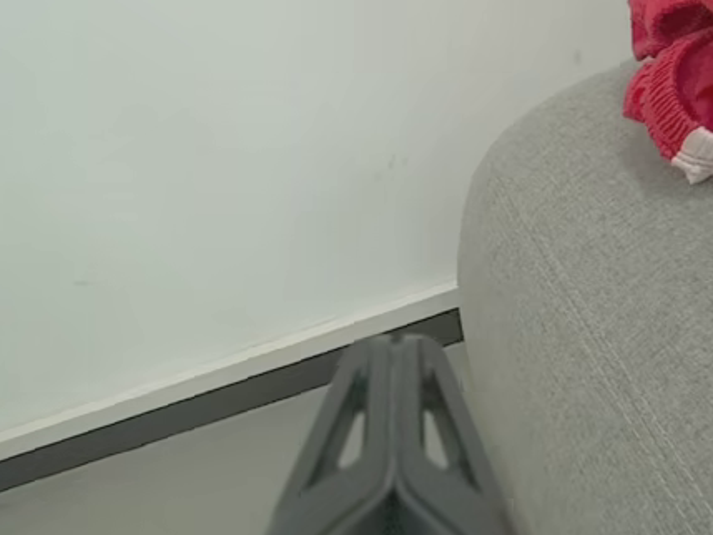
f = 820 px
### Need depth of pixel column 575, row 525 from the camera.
0.289 m.

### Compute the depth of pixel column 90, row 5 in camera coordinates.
0.643 m.

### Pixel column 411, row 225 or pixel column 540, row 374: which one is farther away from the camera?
Pixel column 411, row 225.

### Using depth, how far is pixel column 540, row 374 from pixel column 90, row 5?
0.485 m.

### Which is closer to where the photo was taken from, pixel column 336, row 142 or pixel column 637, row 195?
Pixel column 637, row 195.

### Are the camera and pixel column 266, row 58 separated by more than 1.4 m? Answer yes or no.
No.

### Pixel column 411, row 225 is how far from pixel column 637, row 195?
0.432 m.

